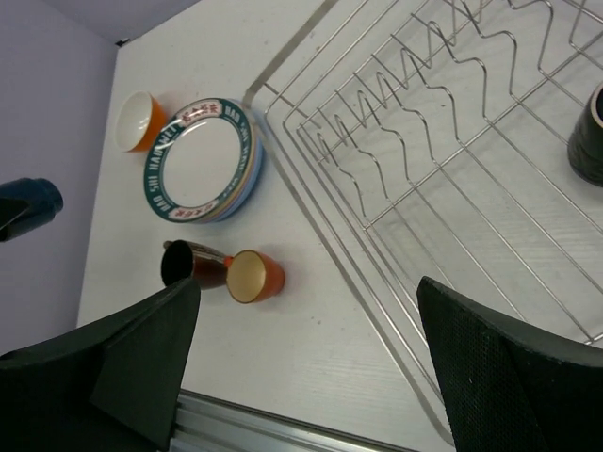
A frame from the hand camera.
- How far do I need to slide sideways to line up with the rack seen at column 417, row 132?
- 12.2 cm to the right
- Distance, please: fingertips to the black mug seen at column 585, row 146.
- 23.8 cm
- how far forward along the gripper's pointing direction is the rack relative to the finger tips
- 26.7 cm
